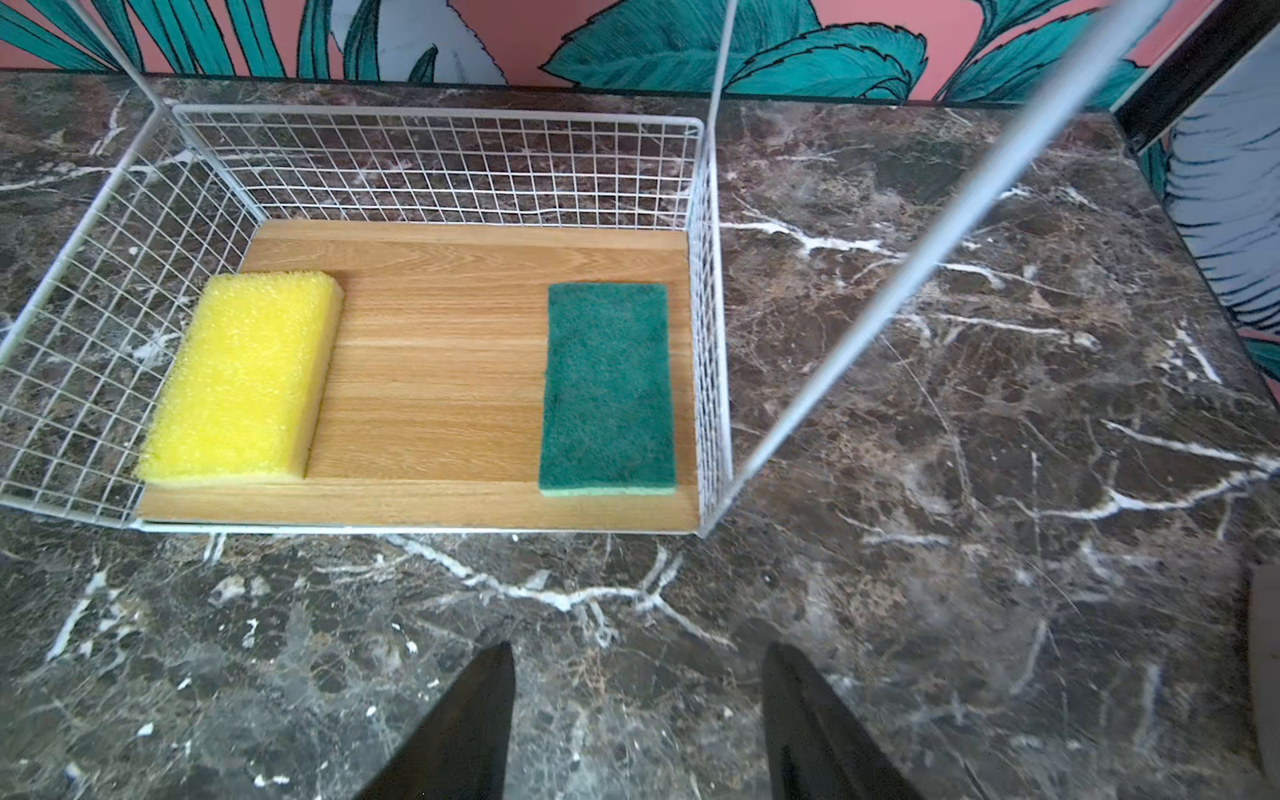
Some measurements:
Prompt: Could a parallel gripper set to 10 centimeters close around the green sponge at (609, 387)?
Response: yes

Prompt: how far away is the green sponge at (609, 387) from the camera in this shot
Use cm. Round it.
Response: 24 centimeters

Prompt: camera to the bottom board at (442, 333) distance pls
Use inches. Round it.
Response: 11 inches

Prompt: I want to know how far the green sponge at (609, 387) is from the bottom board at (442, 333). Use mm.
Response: 116 millimeters

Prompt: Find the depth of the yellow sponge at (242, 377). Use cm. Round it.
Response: 24 centimeters

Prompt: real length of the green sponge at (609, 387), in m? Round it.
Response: 0.12 meters

